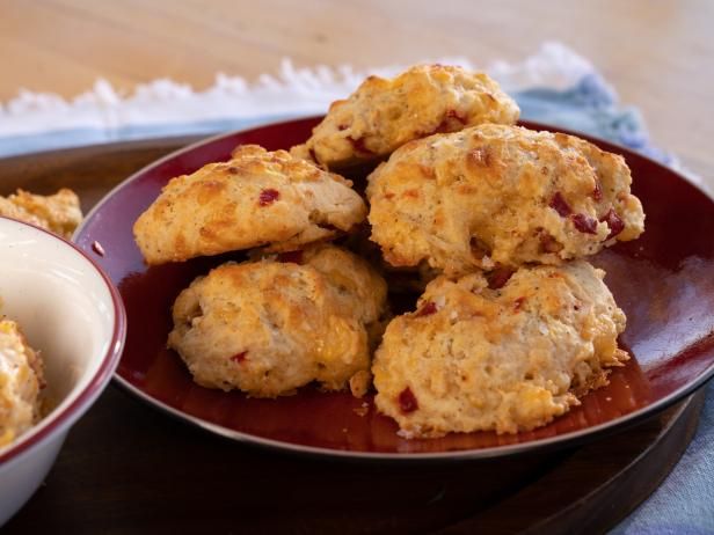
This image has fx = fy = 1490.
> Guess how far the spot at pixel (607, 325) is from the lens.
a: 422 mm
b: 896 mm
a: 422 mm
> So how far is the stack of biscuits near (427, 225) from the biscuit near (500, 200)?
22 mm
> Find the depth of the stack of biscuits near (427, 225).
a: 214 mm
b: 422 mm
b: 422 mm
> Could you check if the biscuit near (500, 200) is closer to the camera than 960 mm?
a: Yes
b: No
a: Yes
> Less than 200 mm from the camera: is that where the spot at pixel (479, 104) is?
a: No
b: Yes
a: No
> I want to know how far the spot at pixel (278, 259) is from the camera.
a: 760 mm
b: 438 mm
b: 438 mm
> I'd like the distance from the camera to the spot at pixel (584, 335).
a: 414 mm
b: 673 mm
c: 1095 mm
a: 414 mm
